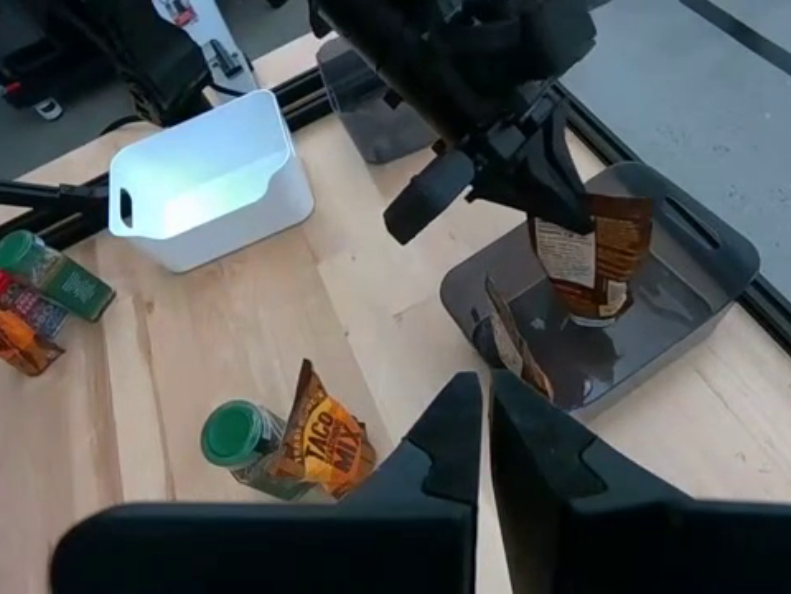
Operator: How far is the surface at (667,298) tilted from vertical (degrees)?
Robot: 87
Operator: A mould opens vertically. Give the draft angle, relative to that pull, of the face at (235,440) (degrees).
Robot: 87
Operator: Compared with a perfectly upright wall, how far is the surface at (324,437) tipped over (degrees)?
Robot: 14
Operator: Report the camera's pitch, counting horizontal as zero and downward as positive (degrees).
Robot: 55
